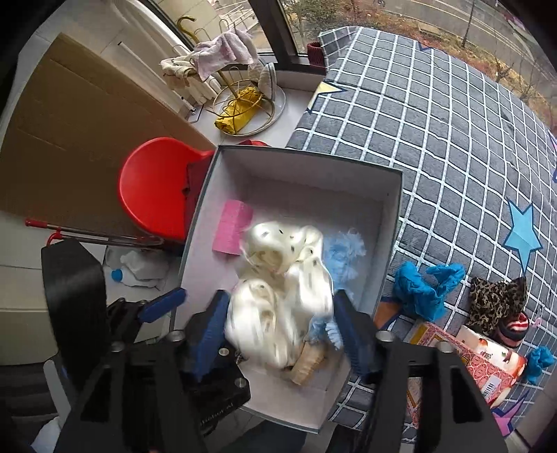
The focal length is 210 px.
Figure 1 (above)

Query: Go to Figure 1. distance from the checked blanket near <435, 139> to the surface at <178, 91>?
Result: Around 126.2 centimeters.
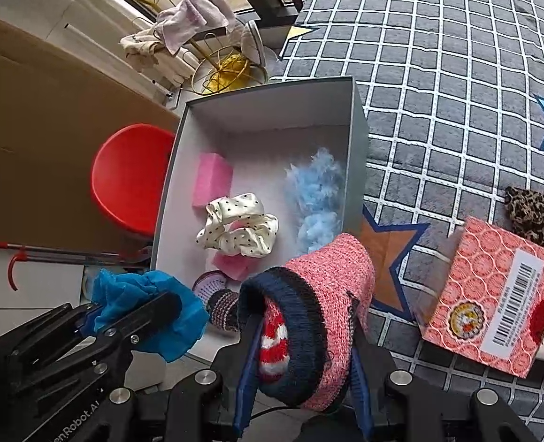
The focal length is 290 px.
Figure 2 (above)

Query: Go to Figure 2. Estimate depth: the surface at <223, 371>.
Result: I'd say 7.9 centimeters.
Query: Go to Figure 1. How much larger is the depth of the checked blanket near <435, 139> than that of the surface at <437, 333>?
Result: 7.9 centimeters.
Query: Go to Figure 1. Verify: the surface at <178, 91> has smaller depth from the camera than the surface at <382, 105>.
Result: Nope
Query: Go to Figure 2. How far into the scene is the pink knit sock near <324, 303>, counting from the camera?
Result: Estimated at 9.7 centimeters.
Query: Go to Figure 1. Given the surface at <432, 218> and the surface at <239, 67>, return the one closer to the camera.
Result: I'd say the surface at <432, 218>.
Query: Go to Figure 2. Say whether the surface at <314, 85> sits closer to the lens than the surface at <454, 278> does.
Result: Nope
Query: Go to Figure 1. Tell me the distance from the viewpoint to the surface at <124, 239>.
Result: Somewhere near 70.6 centimeters.
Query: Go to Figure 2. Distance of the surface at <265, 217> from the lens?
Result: Roughly 30.9 centimeters from the viewpoint.
